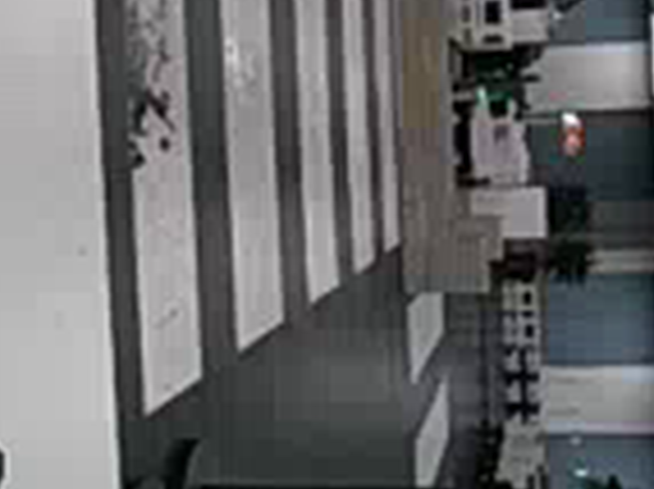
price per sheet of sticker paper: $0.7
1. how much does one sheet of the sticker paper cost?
one sheet costs $0.7.
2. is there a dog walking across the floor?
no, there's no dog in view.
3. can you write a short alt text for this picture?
a blurry, sideways view of a dark floor with pale stripes and a cluttered area beyond it.
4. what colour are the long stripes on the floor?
they're white or pale grey.
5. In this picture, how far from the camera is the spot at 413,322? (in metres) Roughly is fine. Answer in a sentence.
The range from the camera to the spot at 413,322 is 7.1 metres.
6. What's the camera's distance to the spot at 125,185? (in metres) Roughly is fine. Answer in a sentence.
From where the picture was taken, the spot at 125,185 is about 2.4 metres away.
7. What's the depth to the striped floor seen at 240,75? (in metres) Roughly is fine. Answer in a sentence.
The striped floor seen at 240,75 sits 3.3 metres from the camera.
